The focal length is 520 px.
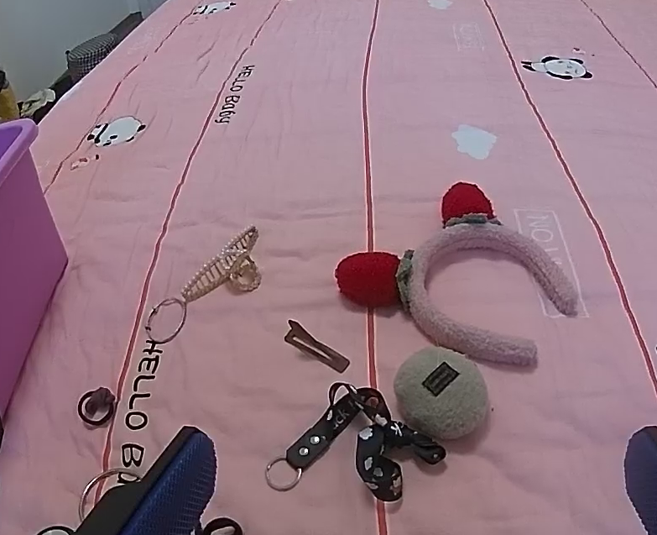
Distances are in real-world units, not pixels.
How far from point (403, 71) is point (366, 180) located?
11.90 inches

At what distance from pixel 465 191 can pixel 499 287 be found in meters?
0.12

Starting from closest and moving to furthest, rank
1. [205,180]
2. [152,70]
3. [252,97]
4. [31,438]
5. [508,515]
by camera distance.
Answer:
1. [508,515]
2. [31,438]
3. [205,180]
4. [252,97]
5. [152,70]

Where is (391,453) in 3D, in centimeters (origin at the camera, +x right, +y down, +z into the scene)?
(4.6, 14.5, 38.2)

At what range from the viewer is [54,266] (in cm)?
56.6

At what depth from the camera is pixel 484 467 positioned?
36.1 centimetres

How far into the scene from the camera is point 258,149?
2.312 ft

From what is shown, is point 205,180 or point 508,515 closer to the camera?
point 508,515

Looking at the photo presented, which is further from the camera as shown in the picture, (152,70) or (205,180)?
(152,70)

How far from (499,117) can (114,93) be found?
725mm

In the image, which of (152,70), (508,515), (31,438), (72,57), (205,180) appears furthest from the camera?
(72,57)

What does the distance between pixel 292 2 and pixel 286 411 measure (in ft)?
3.49

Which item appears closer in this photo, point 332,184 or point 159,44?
point 332,184

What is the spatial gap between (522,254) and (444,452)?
0.23 metres

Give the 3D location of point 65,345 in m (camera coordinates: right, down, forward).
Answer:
(-0.293, 0.079, 0.510)

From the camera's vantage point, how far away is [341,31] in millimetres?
973

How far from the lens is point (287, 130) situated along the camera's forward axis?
73.0 centimetres

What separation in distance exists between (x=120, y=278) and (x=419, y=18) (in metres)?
0.81

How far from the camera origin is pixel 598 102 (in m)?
0.70

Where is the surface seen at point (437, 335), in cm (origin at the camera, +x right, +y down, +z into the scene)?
(9.4, 5.9, 43.5)

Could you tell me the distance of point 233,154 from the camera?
70.4 centimetres

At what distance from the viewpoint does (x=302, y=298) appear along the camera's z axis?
51.0 centimetres

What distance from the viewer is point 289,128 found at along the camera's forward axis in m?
0.73
